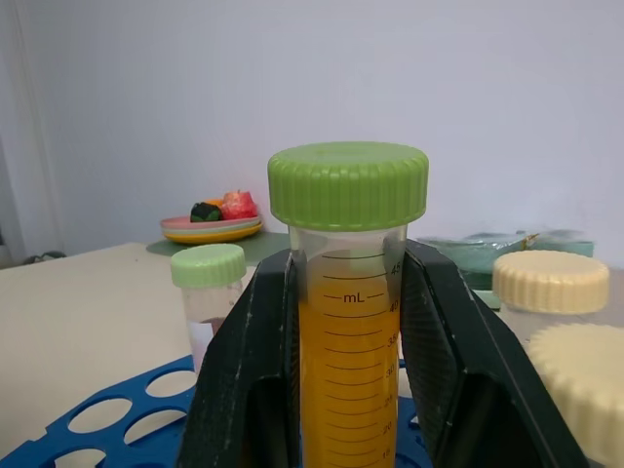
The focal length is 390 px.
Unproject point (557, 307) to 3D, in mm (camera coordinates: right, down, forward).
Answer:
(80, 24, 122)

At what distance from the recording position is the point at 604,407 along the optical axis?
2.80 inches

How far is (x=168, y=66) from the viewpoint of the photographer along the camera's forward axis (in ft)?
2.824

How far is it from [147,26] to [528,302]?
3.248 ft

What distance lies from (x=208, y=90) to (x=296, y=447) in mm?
848

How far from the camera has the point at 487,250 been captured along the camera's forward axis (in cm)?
39.7

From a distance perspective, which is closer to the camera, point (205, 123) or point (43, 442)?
point (43, 442)

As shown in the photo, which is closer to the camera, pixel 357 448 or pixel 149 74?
pixel 357 448

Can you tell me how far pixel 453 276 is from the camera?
0.077 metres

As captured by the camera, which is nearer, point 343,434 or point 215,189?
point 343,434

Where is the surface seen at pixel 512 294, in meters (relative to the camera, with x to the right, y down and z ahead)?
(0.071, 0.022, 0.134)

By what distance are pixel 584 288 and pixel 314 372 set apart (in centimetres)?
9.0

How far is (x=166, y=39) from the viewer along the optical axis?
2.775 feet

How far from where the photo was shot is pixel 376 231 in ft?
0.244

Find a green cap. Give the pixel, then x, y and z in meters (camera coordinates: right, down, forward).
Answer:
[348,189], at (0.007, -0.008, 0.069)

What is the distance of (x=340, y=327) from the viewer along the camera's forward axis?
0.085m

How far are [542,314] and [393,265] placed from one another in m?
0.076

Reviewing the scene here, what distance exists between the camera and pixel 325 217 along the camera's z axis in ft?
0.234
